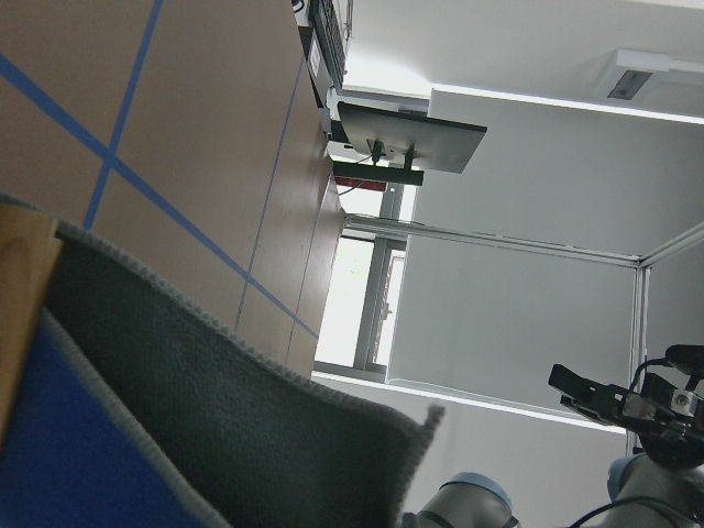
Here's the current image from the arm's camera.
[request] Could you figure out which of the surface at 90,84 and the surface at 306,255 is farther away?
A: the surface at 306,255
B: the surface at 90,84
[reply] A: the surface at 306,255
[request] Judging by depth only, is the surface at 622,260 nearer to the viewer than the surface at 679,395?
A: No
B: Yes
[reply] A: No
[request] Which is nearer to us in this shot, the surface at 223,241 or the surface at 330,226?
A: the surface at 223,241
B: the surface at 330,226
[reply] A: the surface at 223,241
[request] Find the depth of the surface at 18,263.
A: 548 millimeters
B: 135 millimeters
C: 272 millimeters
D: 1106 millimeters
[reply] B: 135 millimeters
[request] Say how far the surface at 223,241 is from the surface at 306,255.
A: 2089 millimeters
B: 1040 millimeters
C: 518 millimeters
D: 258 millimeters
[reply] C: 518 millimeters
